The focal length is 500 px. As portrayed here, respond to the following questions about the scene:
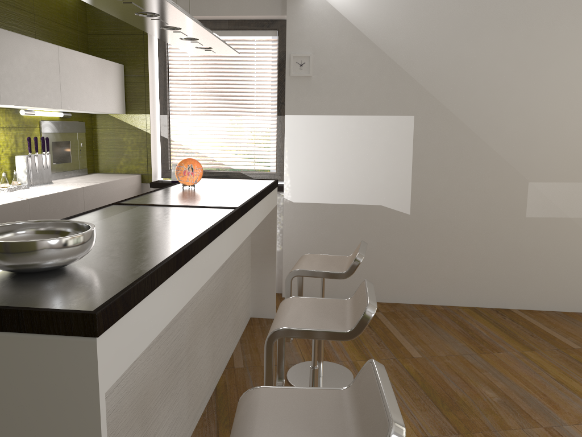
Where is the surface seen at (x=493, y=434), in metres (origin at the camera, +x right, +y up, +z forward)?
(1.04, -1.11, 2.58)

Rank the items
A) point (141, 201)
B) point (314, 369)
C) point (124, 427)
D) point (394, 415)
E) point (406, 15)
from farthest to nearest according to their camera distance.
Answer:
point (406, 15) → point (141, 201) → point (314, 369) → point (124, 427) → point (394, 415)

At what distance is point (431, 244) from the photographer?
14.5 feet

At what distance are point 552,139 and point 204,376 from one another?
11.0 ft

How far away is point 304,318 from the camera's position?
2.11m

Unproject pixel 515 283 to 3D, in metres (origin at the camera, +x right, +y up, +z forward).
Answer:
(1.96, -0.57, 4.40)

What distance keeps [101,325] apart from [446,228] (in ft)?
12.3

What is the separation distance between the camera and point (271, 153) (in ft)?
15.5

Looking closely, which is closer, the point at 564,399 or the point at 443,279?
the point at 564,399

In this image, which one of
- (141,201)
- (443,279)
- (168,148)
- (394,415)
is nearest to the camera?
(394,415)

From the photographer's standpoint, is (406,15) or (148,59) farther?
(148,59)

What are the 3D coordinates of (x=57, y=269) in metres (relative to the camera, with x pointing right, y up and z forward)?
(-0.64, -0.14, 1.38)

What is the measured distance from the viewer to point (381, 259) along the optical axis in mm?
4479

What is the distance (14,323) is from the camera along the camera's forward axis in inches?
42.3

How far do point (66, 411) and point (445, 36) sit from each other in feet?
13.0

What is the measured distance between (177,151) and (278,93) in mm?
1122

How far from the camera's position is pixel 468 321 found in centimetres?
413

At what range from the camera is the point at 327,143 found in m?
4.36

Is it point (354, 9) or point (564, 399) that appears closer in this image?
point (564, 399)

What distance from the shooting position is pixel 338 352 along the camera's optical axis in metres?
3.50

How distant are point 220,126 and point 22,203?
2.15 m

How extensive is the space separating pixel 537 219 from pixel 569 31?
1527 millimetres

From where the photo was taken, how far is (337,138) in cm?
434
